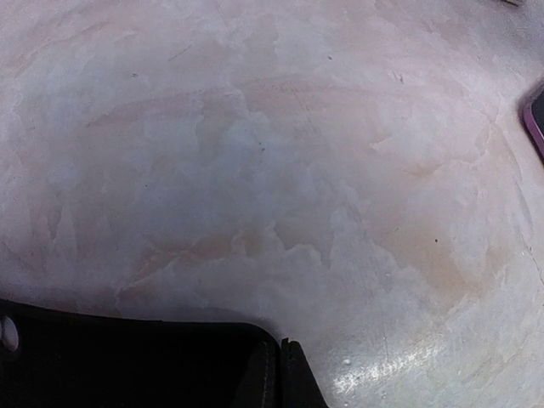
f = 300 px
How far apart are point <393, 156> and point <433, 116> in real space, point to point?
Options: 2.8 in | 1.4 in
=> 1.4 in
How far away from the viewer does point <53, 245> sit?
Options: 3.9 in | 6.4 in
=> 3.9 in
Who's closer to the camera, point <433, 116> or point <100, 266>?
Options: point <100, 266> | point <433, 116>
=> point <100, 266>
